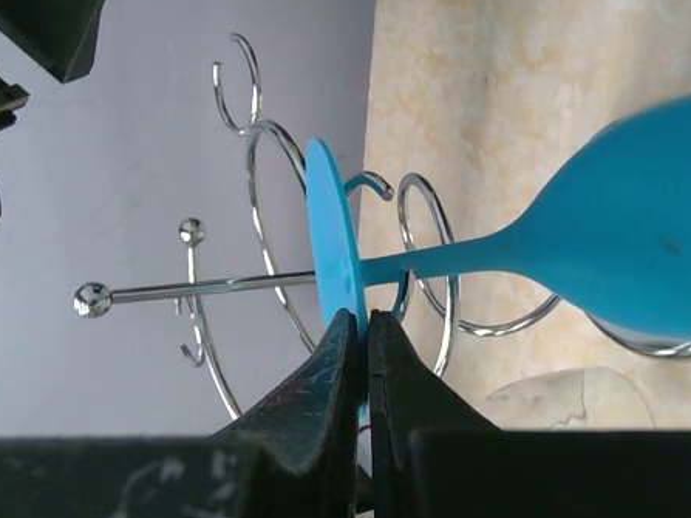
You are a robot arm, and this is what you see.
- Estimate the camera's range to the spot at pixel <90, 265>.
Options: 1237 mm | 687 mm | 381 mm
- 687 mm
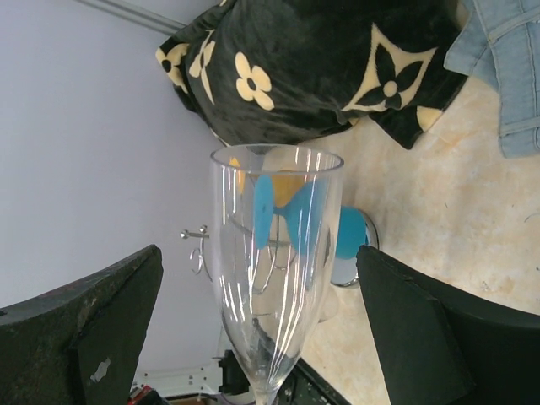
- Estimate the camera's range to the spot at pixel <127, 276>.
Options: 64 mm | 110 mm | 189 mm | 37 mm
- 110 mm
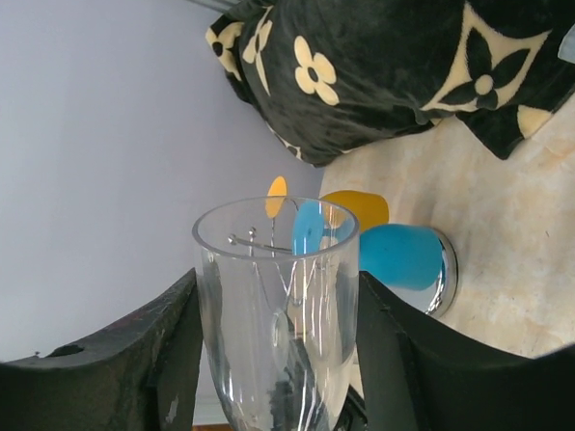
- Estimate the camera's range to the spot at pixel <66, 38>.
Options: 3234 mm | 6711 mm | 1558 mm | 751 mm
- 751 mm
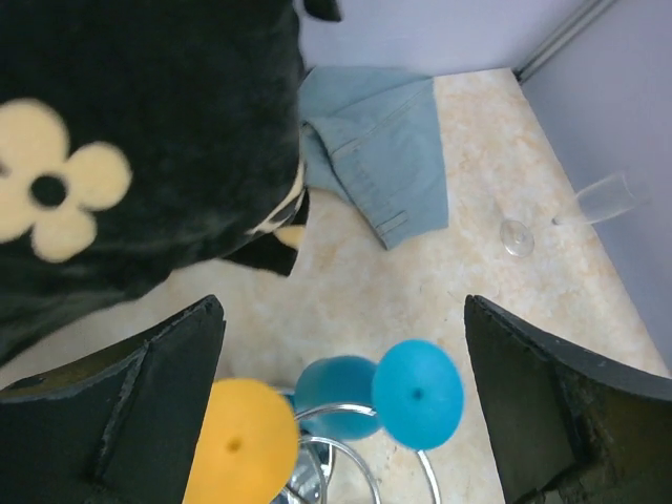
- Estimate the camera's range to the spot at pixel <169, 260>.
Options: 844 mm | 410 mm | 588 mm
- 410 mm
